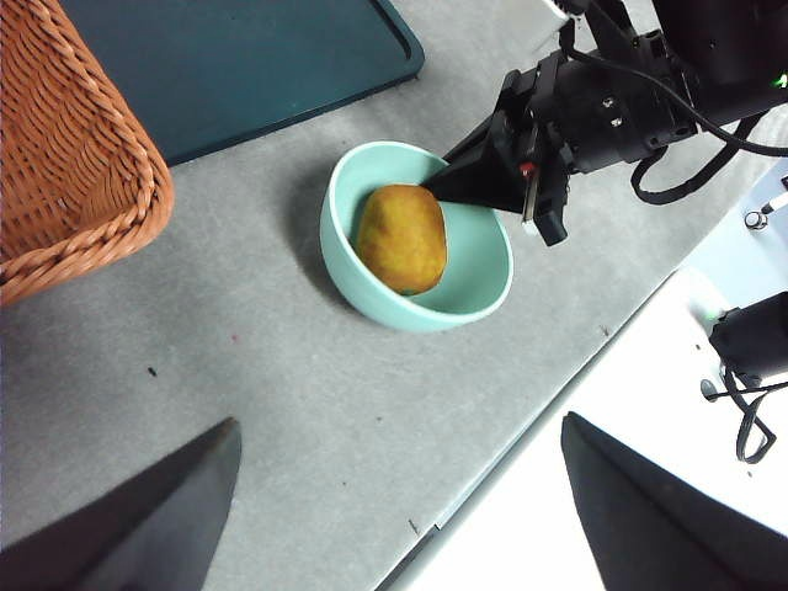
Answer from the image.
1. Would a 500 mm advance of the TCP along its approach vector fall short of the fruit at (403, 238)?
No
